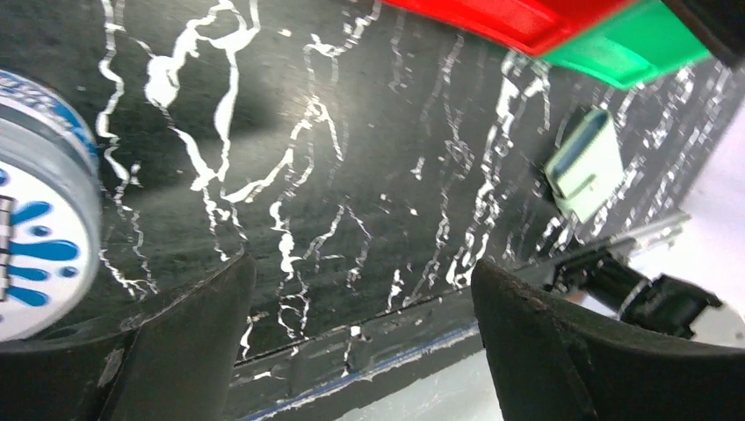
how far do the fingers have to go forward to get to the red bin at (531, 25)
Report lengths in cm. 12.1 centimeters
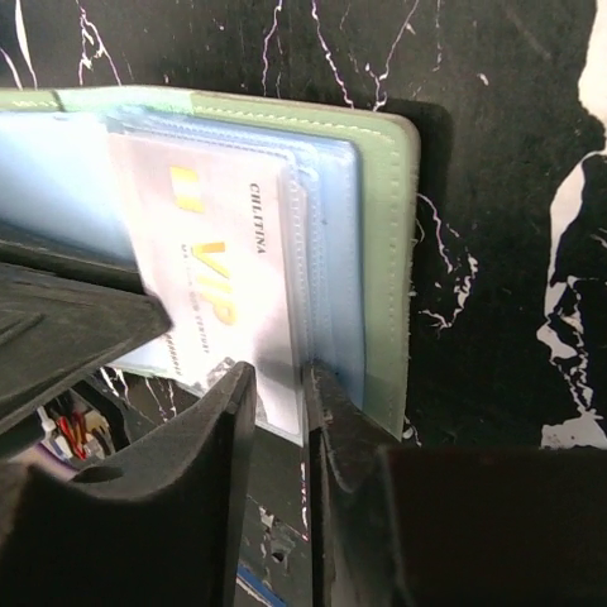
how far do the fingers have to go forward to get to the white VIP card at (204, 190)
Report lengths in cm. 2.9 centimeters
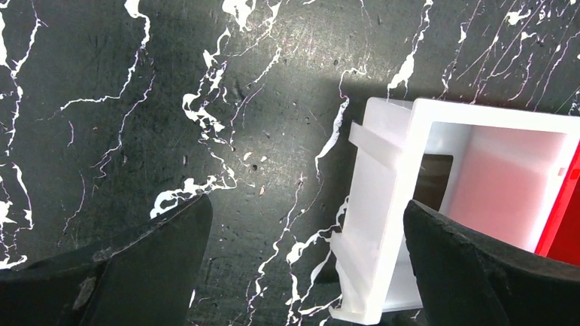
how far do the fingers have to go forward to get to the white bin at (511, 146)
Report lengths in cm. 7.9 centimeters
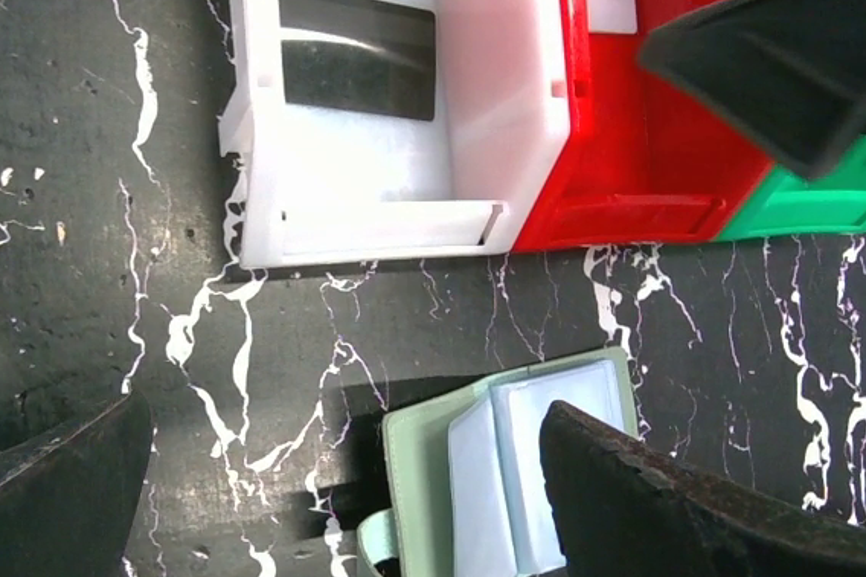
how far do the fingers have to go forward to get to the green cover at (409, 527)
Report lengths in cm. 2.8 centimeters
